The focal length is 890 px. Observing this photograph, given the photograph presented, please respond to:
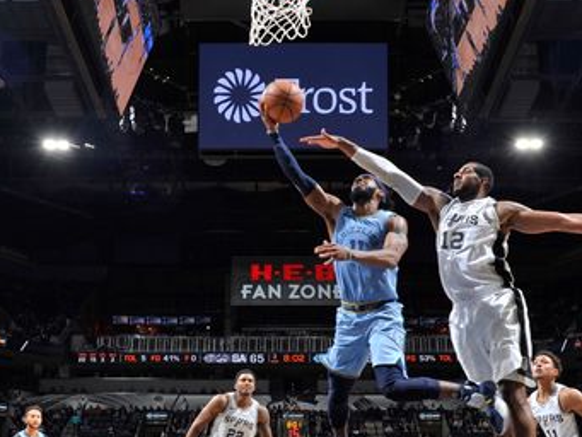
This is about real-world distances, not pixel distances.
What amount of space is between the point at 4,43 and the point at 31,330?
18847mm

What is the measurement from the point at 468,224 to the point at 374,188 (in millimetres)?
1040

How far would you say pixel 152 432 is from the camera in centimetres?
3425

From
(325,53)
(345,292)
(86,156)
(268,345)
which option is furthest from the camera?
(268,345)

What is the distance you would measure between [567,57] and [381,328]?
570 inches

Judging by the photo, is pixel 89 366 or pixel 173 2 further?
pixel 89 366

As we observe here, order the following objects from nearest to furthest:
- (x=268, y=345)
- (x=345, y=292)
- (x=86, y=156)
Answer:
(x=345, y=292)
(x=86, y=156)
(x=268, y=345)

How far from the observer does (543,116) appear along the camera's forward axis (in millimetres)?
21370

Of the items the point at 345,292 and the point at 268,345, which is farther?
the point at 268,345

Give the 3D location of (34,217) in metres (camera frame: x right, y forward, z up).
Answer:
(-10.17, 35.34, 0.03)

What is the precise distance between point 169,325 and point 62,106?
1819cm

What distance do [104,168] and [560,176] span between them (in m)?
15.8

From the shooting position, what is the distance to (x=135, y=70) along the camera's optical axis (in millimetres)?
18229

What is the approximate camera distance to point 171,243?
1493 inches

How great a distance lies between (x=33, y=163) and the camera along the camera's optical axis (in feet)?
98.6

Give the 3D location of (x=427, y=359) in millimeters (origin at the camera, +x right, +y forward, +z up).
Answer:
(5221, 34162, -5390)

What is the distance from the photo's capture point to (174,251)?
124 feet

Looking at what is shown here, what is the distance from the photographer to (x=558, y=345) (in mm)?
35010

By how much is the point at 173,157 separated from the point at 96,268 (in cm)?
1180

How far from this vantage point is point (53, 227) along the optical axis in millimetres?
36497

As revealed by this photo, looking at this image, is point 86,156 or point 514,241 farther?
point 514,241

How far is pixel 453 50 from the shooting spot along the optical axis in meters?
17.1

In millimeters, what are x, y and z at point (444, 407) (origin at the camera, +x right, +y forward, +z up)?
(5971, 34729, -7338)
